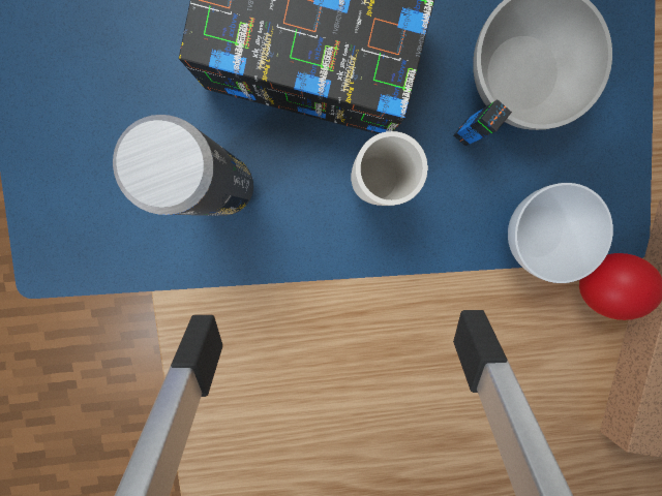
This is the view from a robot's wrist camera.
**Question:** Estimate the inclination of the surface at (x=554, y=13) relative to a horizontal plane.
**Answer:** About 55 degrees.

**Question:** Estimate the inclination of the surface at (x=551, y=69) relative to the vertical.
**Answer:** About 89 degrees.

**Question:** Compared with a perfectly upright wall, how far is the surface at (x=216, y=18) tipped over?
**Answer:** About 90 degrees.

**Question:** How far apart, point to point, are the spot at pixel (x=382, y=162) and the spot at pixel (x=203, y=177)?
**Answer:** About 0.176 m.

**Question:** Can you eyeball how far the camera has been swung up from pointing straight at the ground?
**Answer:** About 6 degrees.

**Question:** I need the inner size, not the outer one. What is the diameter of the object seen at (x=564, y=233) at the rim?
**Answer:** About 0.080 m.

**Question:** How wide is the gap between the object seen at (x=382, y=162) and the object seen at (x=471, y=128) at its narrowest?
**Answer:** About 0.056 m.

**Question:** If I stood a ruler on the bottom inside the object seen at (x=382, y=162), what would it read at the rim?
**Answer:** About 0.068 m.

